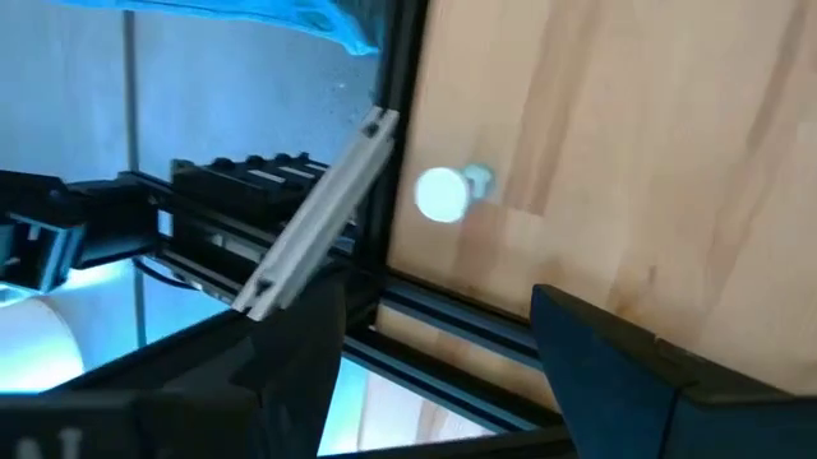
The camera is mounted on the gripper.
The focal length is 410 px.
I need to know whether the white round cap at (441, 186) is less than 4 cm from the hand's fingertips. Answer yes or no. No.
